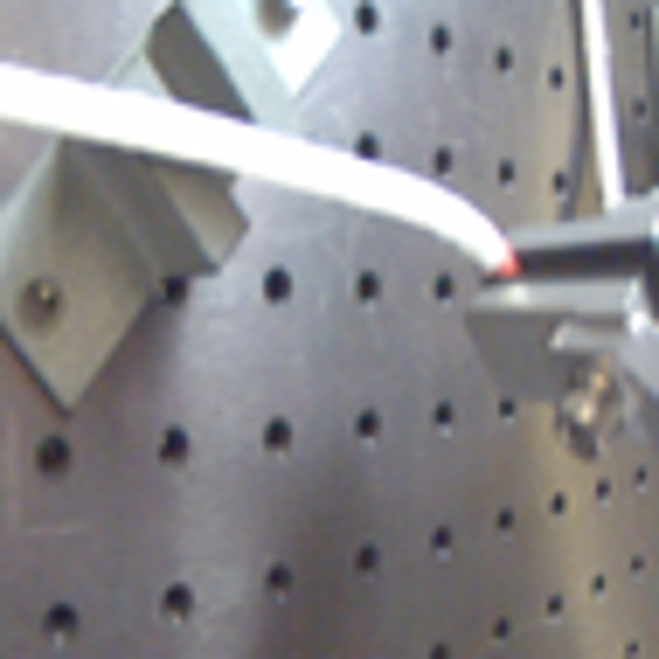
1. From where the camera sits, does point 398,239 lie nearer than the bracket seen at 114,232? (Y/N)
N
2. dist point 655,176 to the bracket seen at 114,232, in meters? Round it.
Somewhere around 0.20 meters.
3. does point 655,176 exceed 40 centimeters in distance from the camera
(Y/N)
N
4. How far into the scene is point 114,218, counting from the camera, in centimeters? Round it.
13 centimeters.
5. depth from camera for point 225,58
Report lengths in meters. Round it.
That's 0.12 meters.
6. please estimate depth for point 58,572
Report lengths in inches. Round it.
I'd say 5 inches.
